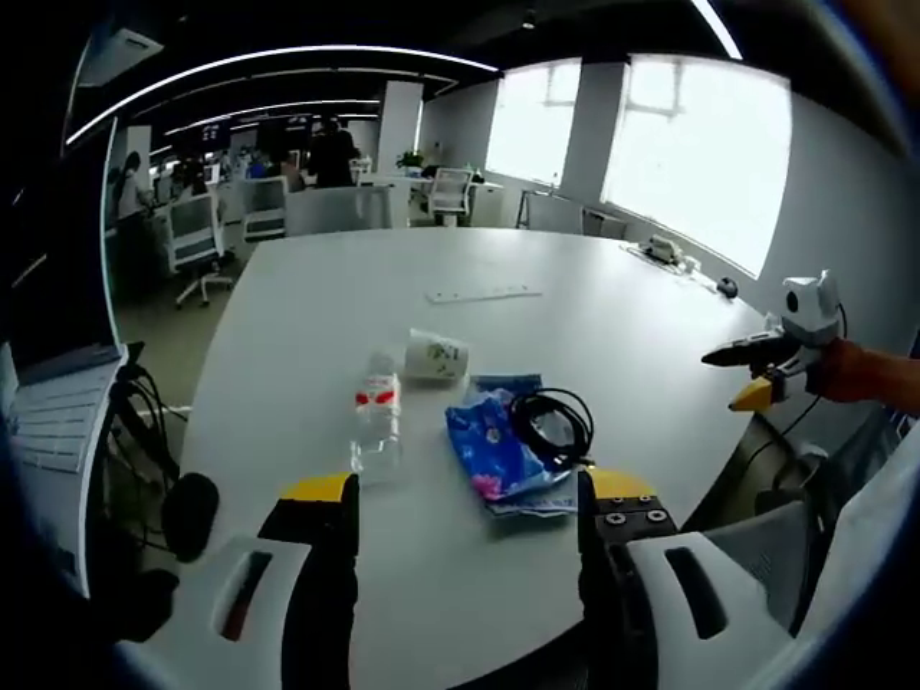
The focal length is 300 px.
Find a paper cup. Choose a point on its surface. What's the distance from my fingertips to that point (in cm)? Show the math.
Where the fingertips would meet: pixel (463, 459), depth ≈ 12.4 cm
Paper cup: pixel (439, 358), depth ≈ 39.2 cm
Ahead = object depth - fingertip depth = 39.2 - 12.4 = 26.8 cm
Right of the fingertips ≈ -3.6 cm
Down from the fingertips ≈ -3.0 cm
Straight-line distance = √(ahead² + right² + down²) = √(26.8² + (-3.6)² + (-3.0)²) = 27.2 cm
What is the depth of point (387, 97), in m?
4.160
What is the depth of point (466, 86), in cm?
421.2
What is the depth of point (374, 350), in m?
0.451
